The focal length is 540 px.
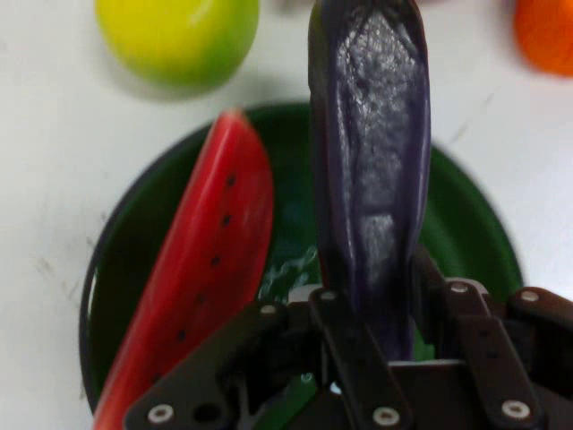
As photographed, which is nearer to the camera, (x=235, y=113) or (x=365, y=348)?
(x=365, y=348)

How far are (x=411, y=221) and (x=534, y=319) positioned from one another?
51 mm

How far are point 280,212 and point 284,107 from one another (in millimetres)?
57

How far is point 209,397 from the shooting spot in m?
0.108

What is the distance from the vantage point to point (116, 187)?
315mm

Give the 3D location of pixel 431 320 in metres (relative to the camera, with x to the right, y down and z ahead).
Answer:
(0.042, 0.031, 0.158)

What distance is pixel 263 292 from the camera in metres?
0.291

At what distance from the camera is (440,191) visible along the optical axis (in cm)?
28.2

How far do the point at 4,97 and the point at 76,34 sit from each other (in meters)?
0.057

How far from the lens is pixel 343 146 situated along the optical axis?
6.68 inches

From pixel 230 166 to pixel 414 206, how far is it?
3.49 inches

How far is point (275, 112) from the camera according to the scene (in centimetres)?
28.1

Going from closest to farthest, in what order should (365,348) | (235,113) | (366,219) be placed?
(365,348)
(366,219)
(235,113)

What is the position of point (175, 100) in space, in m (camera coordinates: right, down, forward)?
(-0.066, -0.067, 0.319)

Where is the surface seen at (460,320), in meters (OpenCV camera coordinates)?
(0.040, 0.025, 0.126)

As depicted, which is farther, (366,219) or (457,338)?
(366,219)

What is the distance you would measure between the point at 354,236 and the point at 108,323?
170mm

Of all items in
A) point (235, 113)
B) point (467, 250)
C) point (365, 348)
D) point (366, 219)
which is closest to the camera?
point (365, 348)

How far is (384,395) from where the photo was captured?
0.322ft

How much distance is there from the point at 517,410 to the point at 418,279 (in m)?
0.080

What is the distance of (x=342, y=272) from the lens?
0.577ft

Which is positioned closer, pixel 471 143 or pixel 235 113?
pixel 235 113

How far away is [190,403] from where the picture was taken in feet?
0.351
